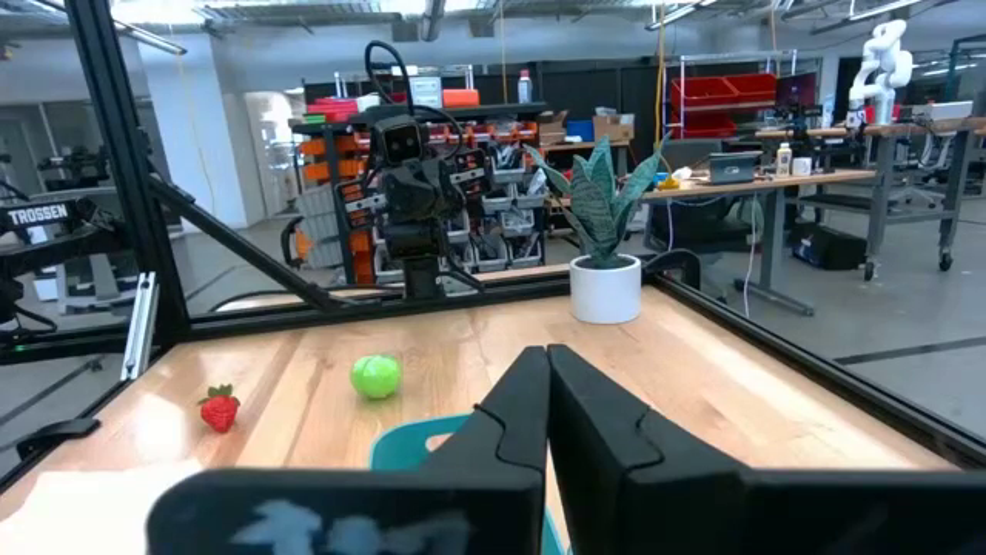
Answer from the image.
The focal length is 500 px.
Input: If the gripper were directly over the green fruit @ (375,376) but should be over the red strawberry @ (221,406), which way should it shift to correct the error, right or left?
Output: left
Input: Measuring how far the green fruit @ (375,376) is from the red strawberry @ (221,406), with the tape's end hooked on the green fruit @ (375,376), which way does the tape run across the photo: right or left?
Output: left
